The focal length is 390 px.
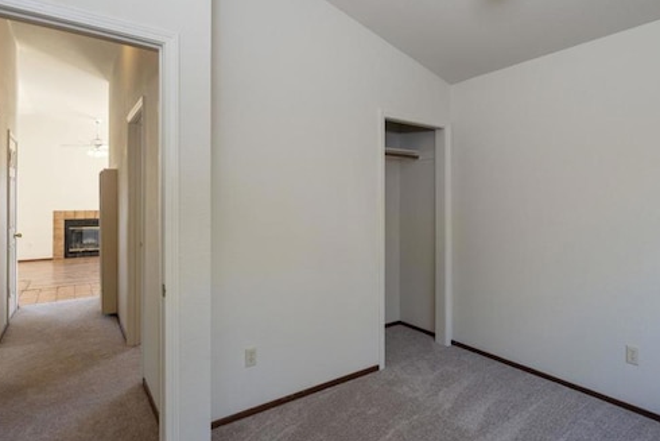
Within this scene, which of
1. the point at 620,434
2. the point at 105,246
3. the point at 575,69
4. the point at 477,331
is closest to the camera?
the point at 620,434

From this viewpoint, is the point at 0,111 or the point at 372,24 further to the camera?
the point at 0,111

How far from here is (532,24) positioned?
257cm

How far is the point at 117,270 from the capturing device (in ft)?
15.2

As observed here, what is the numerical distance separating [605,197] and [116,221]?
4738 millimetres

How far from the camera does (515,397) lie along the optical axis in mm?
2675

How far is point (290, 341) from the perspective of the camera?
271cm

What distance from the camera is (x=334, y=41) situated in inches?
112

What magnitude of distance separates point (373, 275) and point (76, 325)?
3331 mm

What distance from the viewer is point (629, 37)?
2.44 metres

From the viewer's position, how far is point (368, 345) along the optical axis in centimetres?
310

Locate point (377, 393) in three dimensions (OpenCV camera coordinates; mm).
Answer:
(339, 1206, 2764)

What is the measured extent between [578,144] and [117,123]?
4.36 metres

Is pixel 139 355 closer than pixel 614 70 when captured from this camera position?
No

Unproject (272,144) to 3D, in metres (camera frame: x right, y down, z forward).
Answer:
(-0.37, -0.49, 2.57)

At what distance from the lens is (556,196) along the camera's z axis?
2.85 m

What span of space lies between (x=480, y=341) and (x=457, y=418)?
1.16 meters

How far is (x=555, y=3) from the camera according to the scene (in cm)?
234

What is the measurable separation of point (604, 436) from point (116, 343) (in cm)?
391

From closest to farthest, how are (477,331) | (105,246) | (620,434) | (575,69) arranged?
(620,434), (575,69), (477,331), (105,246)

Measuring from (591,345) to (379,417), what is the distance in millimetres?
1573

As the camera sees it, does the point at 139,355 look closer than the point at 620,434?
No

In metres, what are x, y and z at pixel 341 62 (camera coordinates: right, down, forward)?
(0.09, -1.16, 2.89)
